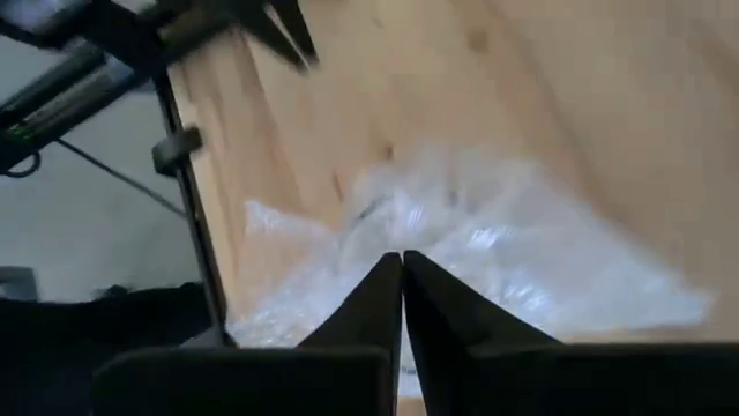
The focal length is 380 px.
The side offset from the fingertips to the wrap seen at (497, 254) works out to 8 cm to the right.
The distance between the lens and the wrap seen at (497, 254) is 28 cm.
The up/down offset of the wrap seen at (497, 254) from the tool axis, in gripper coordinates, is 7 cm down.
